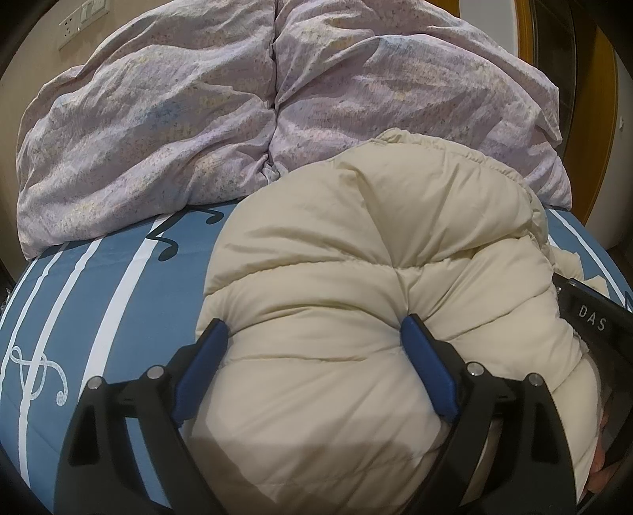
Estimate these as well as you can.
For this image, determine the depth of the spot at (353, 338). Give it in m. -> About 0.092 m
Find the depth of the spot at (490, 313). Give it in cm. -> About 8.5 cm
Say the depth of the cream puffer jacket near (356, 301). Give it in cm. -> About 9.8 cm
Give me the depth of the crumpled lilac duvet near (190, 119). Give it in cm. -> About 24.0 cm
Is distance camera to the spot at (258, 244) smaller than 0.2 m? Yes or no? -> Yes
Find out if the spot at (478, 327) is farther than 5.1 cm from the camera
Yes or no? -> Yes
